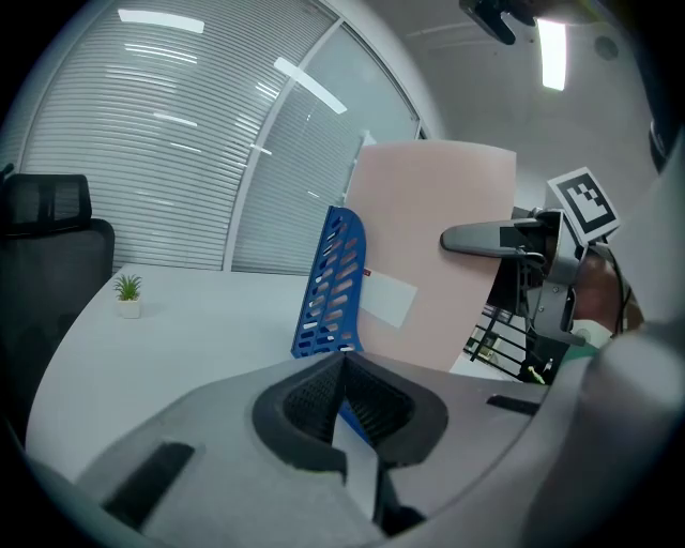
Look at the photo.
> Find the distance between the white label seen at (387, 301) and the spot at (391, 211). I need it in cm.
11.7 centimetres or so.
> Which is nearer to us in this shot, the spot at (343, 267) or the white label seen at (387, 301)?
The white label seen at (387, 301), it seems.
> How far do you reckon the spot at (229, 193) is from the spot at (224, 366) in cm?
I get 62.7 centimetres.
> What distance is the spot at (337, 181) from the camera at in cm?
85.4 centimetres.
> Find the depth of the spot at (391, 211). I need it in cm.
The spot at (391, 211) sits about 20.0 centimetres away.
